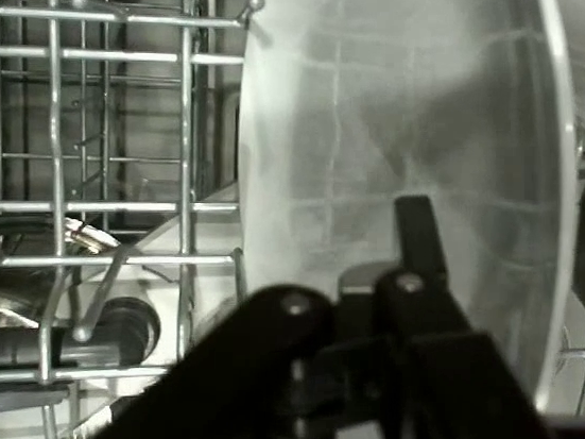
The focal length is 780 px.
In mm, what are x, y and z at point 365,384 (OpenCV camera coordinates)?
(11, 25, 120)

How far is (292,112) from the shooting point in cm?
27.0

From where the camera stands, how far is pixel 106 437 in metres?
0.097

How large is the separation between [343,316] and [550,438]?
4.8cm

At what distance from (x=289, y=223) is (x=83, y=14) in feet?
0.352

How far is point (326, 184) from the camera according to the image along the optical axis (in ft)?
0.852

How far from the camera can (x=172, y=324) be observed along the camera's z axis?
0.337 metres

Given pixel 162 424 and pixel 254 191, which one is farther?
pixel 254 191

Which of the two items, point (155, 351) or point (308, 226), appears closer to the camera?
point (308, 226)

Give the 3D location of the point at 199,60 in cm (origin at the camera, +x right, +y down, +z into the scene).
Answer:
(-3.5, -6.1, 30.0)

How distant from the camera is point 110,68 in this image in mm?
704

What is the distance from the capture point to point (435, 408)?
9.1 centimetres

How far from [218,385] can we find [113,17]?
8.36 inches

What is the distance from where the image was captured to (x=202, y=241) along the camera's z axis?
0.334 metres

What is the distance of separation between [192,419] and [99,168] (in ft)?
2.087

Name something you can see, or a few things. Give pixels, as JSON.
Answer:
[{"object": "wire rack", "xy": [189, 140]}, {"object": "white plate", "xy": [390, 34]}]

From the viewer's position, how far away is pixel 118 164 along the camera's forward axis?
2.346 ft

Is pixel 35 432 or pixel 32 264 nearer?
pixel 32 264
